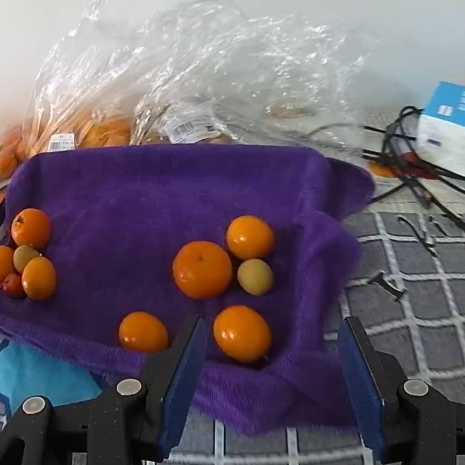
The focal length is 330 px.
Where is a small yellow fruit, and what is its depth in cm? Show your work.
Pixel: (254, 276)
Endpoints: (236, 277), (273, 277)
Span in pixels = 273 − 236 = 37 px
Actual span ≈ 2.4 cm
Distance = focal length × actual span ÷ span in pixels = 330 × 2.4 ÷ 37 = 21.4 cm
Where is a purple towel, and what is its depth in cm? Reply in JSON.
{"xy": [157, 195], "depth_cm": 30.1}
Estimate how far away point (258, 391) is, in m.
0.156
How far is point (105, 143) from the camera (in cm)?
34.2
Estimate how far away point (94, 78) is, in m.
0.341
